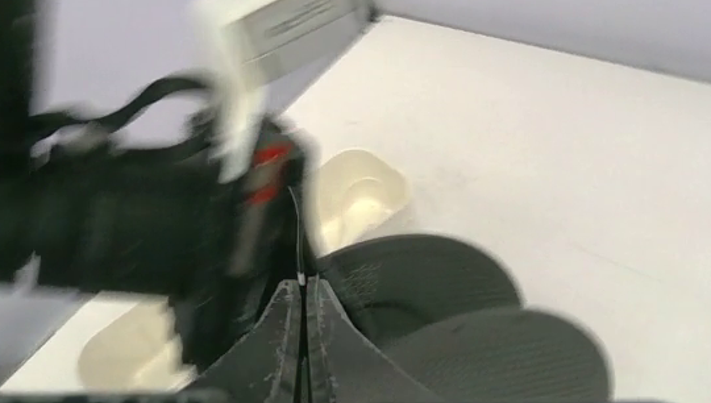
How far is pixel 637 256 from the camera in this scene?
0.52m

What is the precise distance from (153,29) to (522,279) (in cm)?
48.1

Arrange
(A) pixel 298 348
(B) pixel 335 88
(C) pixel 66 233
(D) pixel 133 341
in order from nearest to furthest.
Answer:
(A) pixel 298 348 < (C) pixel 66 233 < (D) pixel 133 341 < (B) pixel 335 88

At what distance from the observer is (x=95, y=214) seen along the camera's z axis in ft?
0.58

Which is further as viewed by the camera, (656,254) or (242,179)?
(656,254)

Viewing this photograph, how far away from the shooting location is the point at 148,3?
619mm

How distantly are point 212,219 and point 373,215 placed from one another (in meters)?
0.42

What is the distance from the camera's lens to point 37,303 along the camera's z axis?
64.3 centimetres

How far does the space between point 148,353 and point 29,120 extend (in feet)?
1.32

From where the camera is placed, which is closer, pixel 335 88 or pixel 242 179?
pixel 242 179

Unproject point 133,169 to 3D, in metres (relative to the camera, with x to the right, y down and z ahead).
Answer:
(-0.077, -0.011, 0.188)

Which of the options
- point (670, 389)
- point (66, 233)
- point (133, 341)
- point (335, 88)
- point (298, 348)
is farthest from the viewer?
point (335, 88)

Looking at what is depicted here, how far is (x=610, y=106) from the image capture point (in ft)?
2.09

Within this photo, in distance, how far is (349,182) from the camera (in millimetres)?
584

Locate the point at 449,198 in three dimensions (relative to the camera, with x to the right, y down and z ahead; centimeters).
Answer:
(9.5, -0.4, 60.0)

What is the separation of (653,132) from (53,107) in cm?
62.2

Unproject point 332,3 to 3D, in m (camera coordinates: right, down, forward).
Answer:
(-0.009, -0.065, 0.186)

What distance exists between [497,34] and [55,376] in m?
0.68

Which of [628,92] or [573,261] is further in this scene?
[628,92]

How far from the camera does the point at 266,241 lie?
0.20 meters

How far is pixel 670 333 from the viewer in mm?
465

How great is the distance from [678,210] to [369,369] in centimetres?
53.6

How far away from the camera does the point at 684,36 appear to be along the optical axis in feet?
2.07
